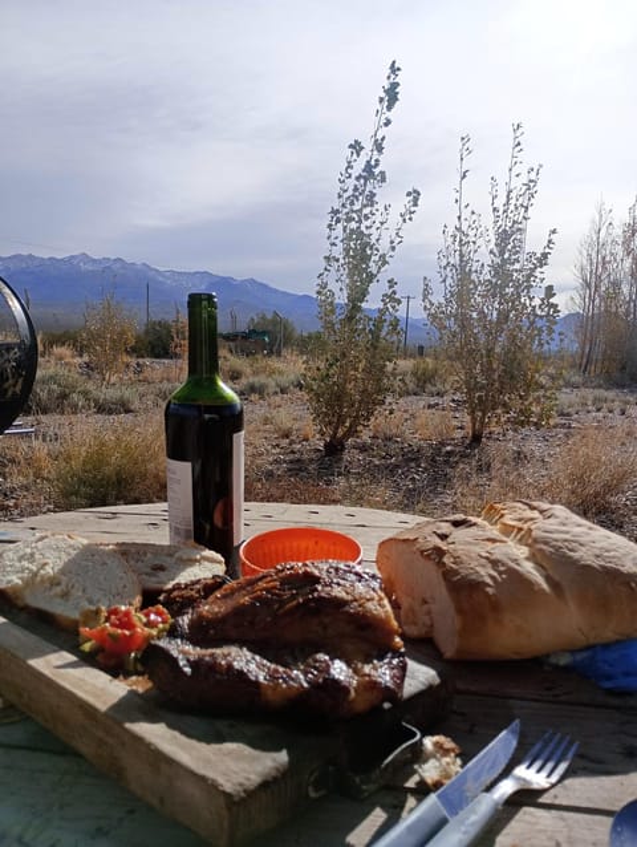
I wonder which is bigger, the wine bottle label seen at 238,486 or the wine bottle seen at 205,445. the wine bottle
Length of the grilled meat (longest side)? roughly 7.3 in
Grasp planning: width of the bread crumb? roughly 1.1 in
I'm curious how long the orange plastic bowl is. roughly 4.7 in
Give your best guess for how wide the wine bottle seen at 205,445 is. roughly 2.8 in
